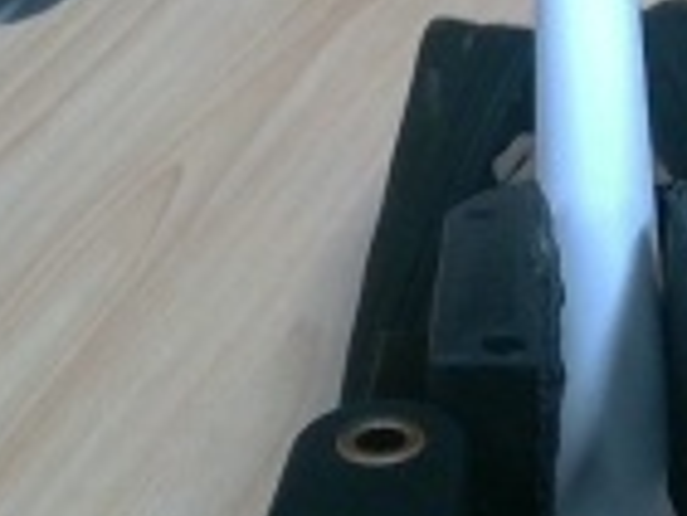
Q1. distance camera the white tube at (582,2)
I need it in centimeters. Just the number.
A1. 12.4

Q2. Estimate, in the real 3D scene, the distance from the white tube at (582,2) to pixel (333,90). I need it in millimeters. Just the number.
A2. 180

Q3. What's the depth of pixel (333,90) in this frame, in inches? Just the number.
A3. 11.9

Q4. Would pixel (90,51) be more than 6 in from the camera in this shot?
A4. yes

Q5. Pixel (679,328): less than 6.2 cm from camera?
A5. no

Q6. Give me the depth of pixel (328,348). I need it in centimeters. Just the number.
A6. 25.6

